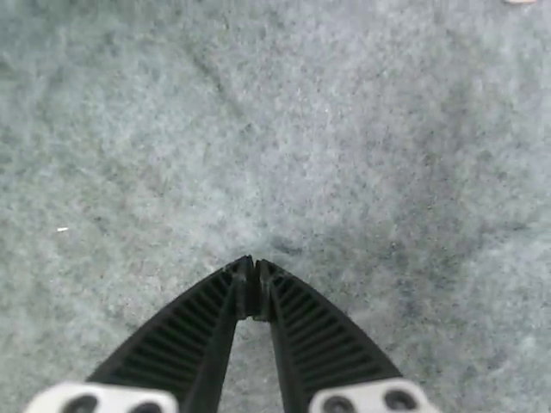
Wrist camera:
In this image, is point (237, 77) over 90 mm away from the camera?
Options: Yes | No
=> Yes
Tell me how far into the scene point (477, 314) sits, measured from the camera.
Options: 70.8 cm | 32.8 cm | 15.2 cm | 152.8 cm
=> 15.2 cm
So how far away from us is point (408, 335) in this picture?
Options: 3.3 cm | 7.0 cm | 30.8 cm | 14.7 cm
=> 14.7 cm
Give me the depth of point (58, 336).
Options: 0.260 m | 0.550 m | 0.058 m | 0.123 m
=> 0.123 m
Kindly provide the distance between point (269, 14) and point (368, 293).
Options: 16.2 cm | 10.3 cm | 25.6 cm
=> 10.3 cm
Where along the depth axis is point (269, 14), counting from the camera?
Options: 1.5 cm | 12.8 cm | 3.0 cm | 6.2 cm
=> 12.8 cm
